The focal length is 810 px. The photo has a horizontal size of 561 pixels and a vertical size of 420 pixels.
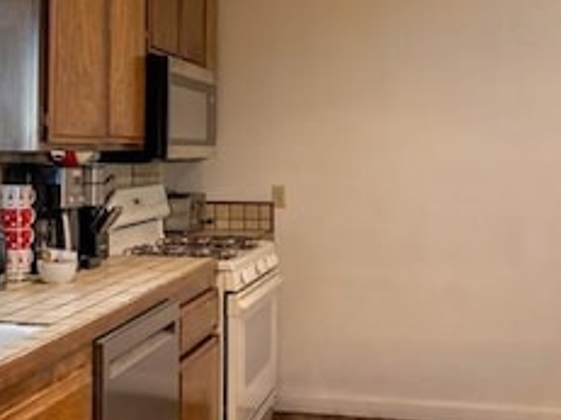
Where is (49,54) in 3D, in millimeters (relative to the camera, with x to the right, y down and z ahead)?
(-674, -452, 2284)

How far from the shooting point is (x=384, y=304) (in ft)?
13.1

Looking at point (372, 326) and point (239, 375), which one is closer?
point (239, 375)

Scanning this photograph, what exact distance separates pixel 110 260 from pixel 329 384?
1.57 meters

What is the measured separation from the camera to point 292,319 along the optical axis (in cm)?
407

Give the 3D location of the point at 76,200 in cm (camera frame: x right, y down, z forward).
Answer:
(-71, -3, 274)

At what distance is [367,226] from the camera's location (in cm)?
399

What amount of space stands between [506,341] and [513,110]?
3.48 feet

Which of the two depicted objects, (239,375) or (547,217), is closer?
(239,375)

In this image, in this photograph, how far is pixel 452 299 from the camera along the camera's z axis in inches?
156

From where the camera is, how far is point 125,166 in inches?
140

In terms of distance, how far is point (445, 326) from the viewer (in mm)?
3962

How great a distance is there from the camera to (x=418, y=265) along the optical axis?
13.0 ft

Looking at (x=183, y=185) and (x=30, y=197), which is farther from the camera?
(x=183, y=185)

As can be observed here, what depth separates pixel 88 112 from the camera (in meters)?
2.56

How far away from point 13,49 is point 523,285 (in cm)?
262

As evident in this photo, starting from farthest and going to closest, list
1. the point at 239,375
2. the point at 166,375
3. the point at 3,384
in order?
the point at 239,375 > the point at 166,375 > the point at 3,384

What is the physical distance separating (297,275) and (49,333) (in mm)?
2408

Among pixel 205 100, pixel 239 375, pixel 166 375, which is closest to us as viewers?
pixel 166 375

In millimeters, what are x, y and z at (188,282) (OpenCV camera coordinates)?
(-306, 234, 2643)

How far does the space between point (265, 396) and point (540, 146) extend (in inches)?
66.3

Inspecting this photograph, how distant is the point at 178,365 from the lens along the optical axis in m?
2.50

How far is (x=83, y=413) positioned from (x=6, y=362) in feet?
1.30
